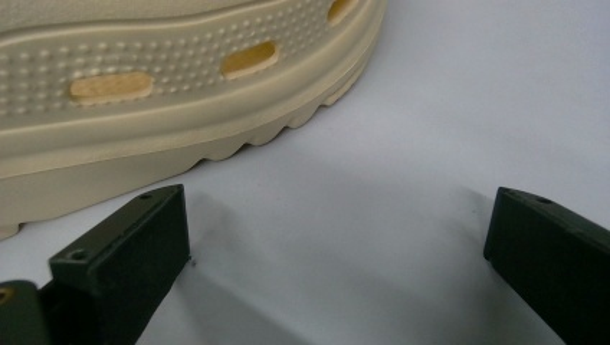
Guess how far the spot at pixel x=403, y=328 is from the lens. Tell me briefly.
Roughly 3.5 inches from the viewpoint.
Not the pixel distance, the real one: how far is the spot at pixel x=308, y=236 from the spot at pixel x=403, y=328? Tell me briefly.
Somewhere around 1.5 inches.
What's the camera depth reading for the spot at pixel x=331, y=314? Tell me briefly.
3.6 inches or so.
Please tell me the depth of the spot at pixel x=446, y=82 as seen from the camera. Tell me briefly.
I'd estimate 5.2 inches.
